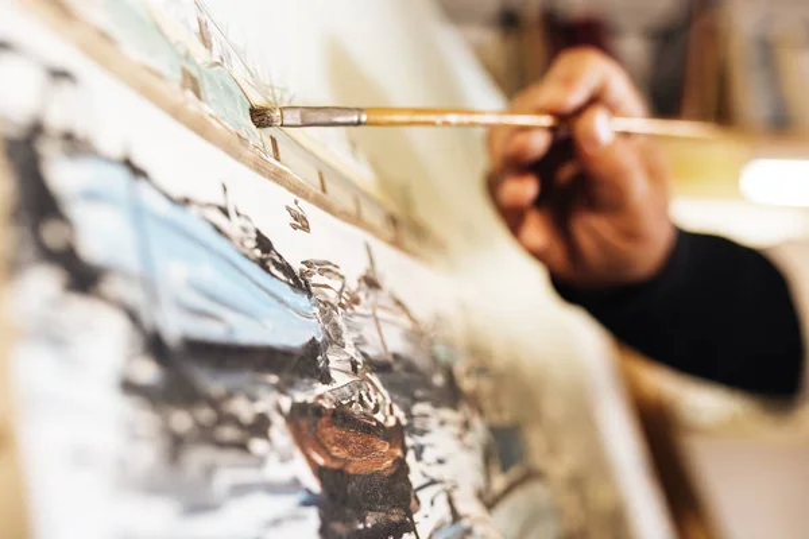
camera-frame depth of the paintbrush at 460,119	17.1 inches.
